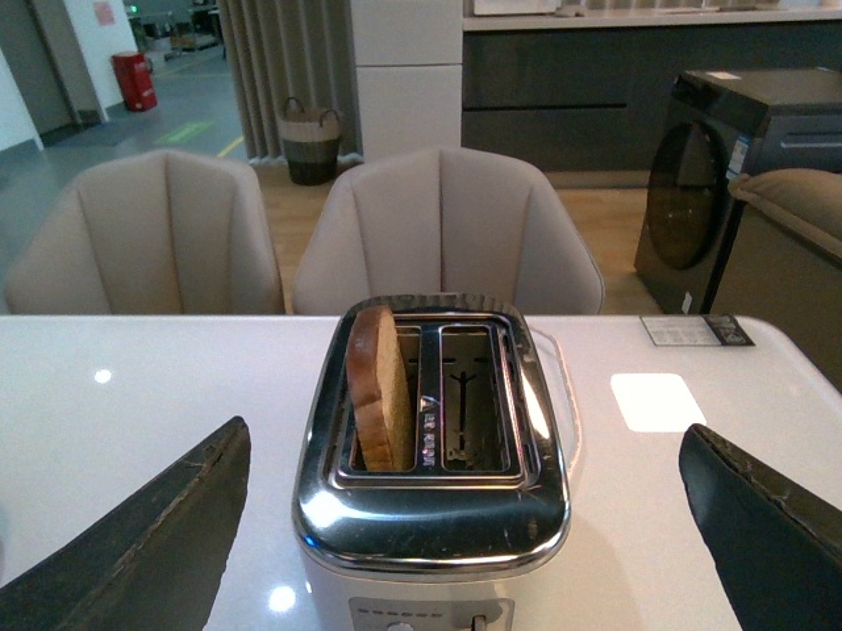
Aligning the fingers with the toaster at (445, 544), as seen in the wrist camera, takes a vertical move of 15.0 cm down.
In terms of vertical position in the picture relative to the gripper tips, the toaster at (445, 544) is further down.
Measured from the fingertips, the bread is 21.2 cm away.
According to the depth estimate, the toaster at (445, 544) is 25.3 cm from the camera.
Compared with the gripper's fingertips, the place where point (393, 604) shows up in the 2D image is lower.
